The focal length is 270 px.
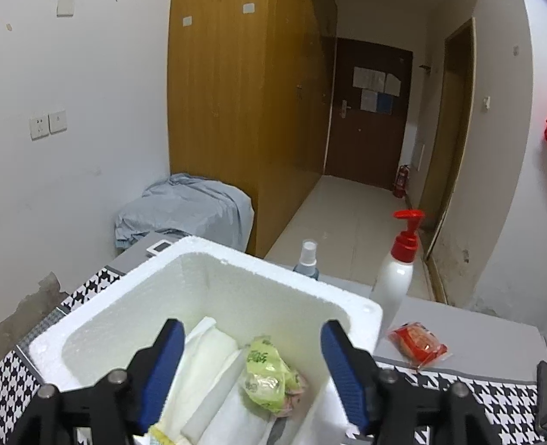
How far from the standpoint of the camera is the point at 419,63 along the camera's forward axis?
8.716 feet

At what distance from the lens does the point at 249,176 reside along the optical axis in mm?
1391

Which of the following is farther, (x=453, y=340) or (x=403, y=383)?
(x=453, y=340)

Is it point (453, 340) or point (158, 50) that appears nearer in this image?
point (453, 340)

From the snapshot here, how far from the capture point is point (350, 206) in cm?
280.5

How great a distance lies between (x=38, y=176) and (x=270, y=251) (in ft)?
5.03

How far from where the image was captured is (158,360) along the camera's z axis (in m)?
0.08

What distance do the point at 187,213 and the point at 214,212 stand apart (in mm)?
125

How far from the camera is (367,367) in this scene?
76mm

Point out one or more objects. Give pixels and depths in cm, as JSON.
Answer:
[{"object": "green snack packet", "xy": [271, 376], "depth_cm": 17.1}, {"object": "small spray bottle", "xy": [306, 259], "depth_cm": 30.8}, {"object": "red snack packet", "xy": [418, 344], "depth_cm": 29.9}, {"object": "white foam box", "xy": [204, 259], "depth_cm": 21.6}, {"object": "pump bottle", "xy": [396, 277], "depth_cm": 24.8}]

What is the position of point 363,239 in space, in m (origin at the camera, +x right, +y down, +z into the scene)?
(0.782, 0.129, 2.194)

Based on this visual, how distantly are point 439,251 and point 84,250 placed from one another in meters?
2.26

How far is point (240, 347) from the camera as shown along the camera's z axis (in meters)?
0.23

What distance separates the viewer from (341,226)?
2358 mm

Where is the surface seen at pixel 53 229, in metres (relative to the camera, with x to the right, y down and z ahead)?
(-0.909, -0.005, 0.823)

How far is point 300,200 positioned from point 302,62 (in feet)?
4.33

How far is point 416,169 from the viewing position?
2.84 m
